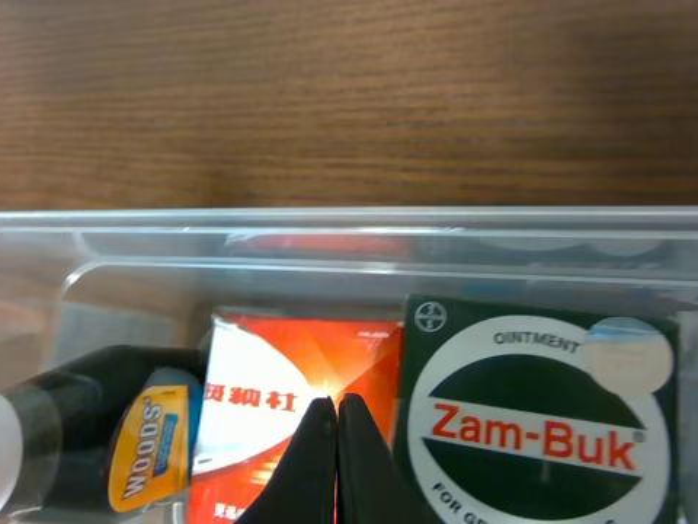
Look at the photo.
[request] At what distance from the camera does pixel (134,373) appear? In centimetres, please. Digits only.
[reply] 14.0
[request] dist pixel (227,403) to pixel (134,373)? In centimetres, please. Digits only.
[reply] 3.0
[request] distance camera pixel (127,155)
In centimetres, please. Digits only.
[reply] 23.5
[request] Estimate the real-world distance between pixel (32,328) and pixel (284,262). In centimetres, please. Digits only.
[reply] 7.5
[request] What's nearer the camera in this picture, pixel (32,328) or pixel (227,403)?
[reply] pixel (32,328)
